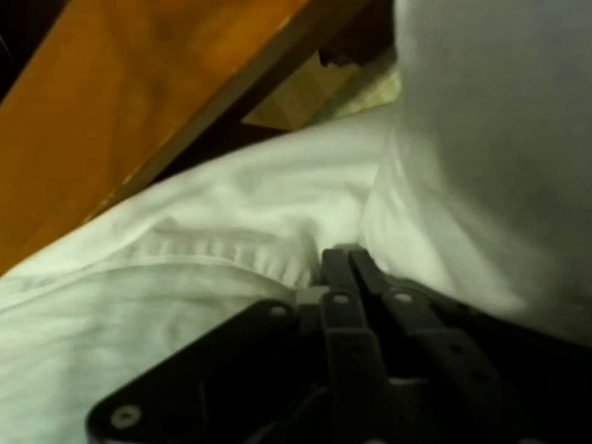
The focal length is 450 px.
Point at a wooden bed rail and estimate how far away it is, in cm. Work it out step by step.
Location: (73, 123)
Edges: (32, 57), (135, 191)
Span in pixels = √((135 - 32)² + (191 - 57)²) = 169 px
Real span ≈ 6.6 cm
Distance = focal length × real span / span in pixels = 450 × 6.6 / 169 = 17.6 cm
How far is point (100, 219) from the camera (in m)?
0.167
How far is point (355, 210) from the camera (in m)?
0.156
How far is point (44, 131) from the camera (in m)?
0.176
